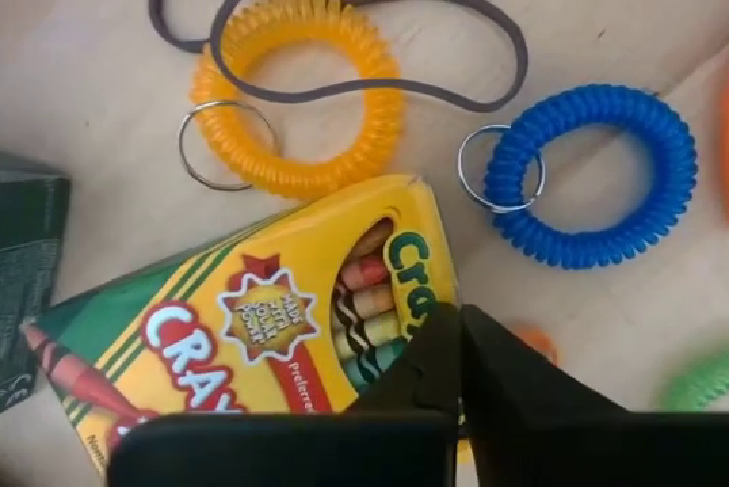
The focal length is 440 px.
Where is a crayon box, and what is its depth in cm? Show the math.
Pixel: (263, 323)
Edges: (65, 410), (449, 256)
Span in pixels = √((449 − 65)² + (410 − 256)²) = 414 px
Physical span ≈ 8.5 cm
Depth = focal length × physical span ÷ span in pixels = 440 × 8.5 ÷ 414 = 9.0 cm
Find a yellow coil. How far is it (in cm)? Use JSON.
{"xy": [283, 21], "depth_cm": 9.2}
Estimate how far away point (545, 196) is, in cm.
10.0
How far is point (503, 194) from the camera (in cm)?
9.7
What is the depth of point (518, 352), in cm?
7.9
